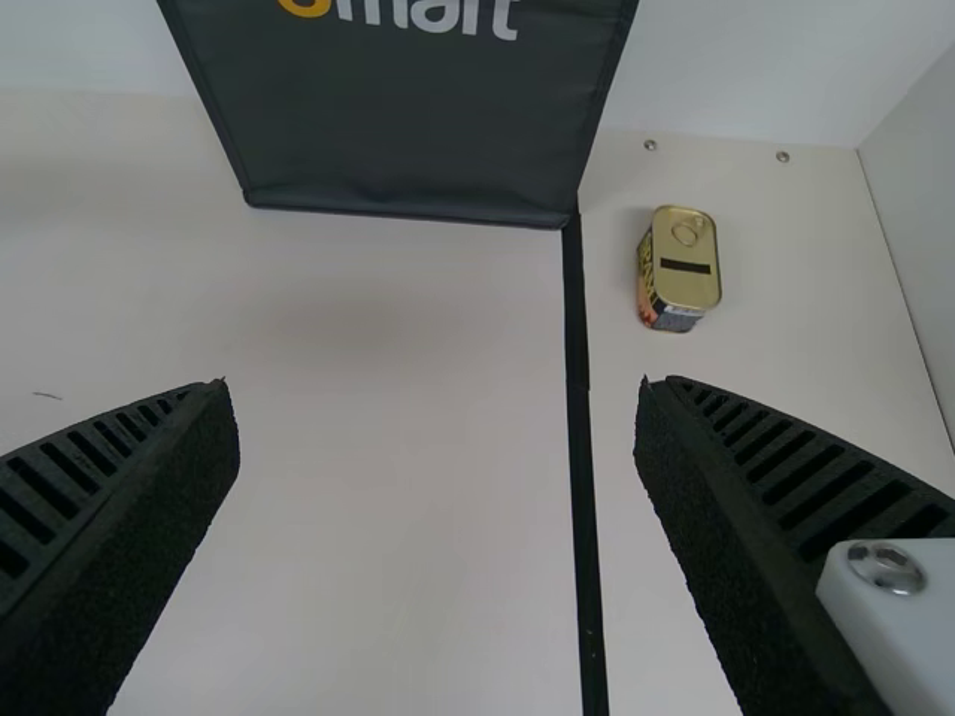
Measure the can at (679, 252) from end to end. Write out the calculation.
Real span ≈ 10.8 cm
Edge pixels: (679, 208), (679, 331)
Apparent span = 331 - 208 = 123 px
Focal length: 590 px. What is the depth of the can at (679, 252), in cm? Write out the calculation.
Distance = focal length · real span / apparent span = 590 · 10.8 / 123 = 51.8 cm
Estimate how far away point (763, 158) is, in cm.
60.4
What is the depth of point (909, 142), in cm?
54.9
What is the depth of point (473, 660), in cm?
38.4
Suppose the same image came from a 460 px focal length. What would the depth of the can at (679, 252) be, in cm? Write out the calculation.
Distance = focal length · real span / apparent span = 460 · 10.8 / 123 = 40.4 cm
